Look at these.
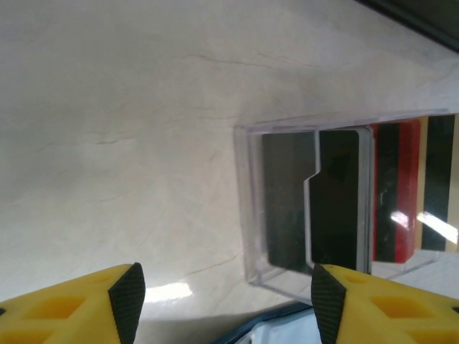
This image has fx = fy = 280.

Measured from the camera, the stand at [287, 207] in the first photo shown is 0.168m away.
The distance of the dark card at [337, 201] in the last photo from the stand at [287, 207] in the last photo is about 0.031m.
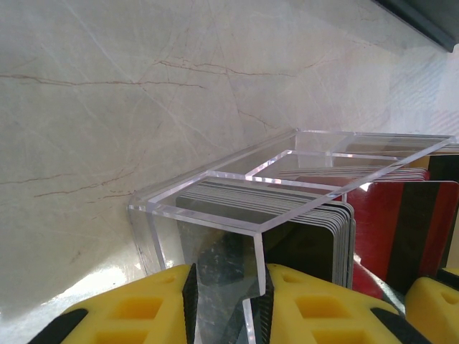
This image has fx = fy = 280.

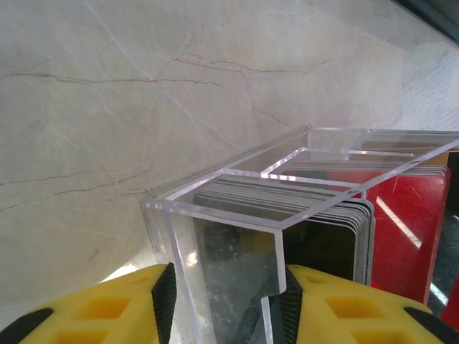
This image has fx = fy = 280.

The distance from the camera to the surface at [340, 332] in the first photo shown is 0.072m.
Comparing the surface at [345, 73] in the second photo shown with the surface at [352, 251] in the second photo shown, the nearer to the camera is the surface at [352, 251] in the second photo shown.
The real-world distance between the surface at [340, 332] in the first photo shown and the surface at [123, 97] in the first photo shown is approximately 0.124m.
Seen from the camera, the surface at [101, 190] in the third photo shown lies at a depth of 0.088m.
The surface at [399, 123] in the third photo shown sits 0.222m from the camera.
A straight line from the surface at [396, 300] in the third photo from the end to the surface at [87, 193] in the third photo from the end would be 0.124m long.
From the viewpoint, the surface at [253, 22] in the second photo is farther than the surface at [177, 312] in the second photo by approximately 0.054m.
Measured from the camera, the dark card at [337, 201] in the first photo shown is 0.148m away.
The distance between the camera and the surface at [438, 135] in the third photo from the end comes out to 0.163m.
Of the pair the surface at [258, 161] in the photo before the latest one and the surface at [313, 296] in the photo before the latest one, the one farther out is the surface at [258, 161] in the photo before the latest one.
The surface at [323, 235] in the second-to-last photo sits 0.077m from the camera.
